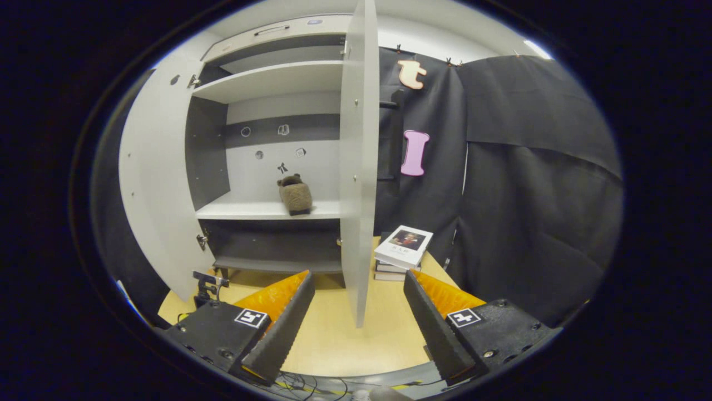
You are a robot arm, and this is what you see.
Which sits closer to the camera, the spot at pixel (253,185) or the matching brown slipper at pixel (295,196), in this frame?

The matching brown slipper at pixel (295,196)

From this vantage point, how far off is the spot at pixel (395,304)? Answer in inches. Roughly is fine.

About 18 inches

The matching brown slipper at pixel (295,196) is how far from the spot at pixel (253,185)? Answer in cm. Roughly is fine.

About 38 centimetres

